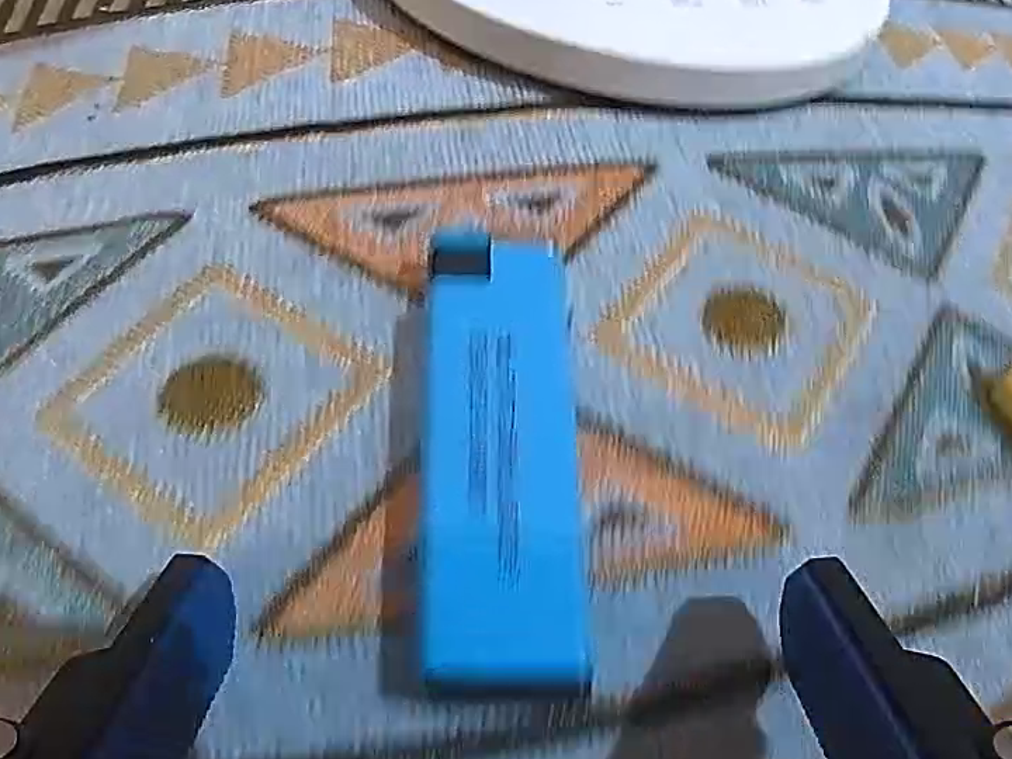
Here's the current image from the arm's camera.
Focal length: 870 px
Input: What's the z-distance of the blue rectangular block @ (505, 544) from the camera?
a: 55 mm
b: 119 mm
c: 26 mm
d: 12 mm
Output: b
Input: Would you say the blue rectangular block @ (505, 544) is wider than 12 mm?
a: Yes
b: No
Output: a
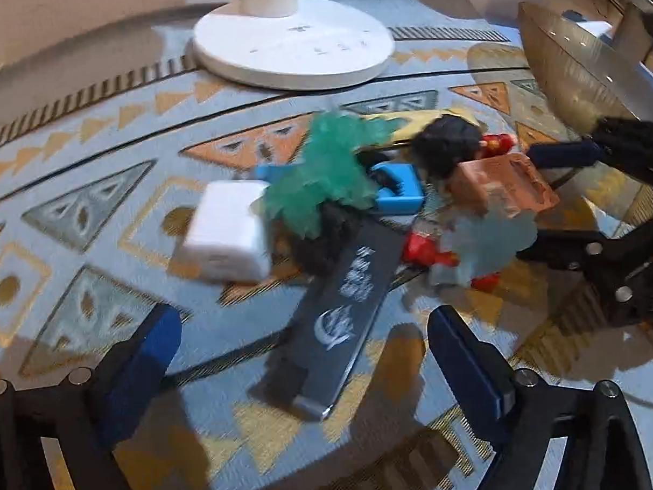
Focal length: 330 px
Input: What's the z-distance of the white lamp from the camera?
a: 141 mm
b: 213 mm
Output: b
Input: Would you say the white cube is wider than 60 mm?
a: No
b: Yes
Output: a
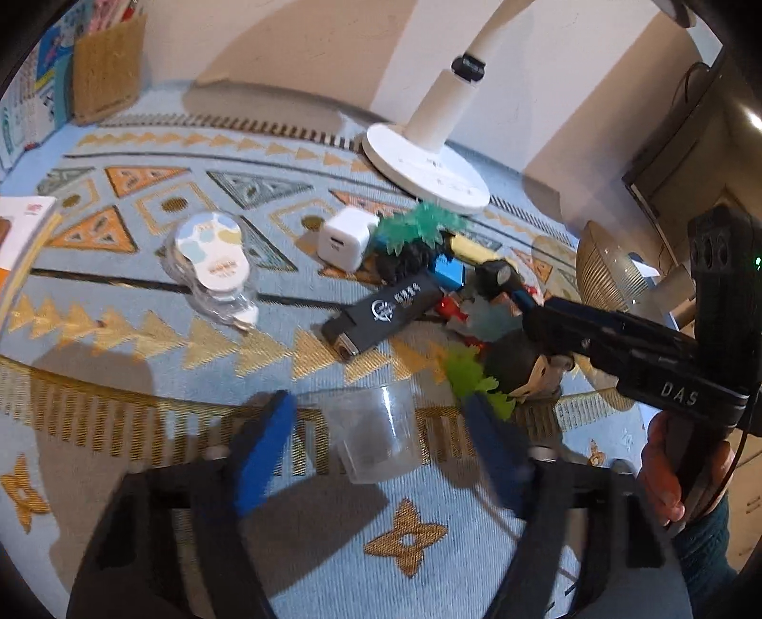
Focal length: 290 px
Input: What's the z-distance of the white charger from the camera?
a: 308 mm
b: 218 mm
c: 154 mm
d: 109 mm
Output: c
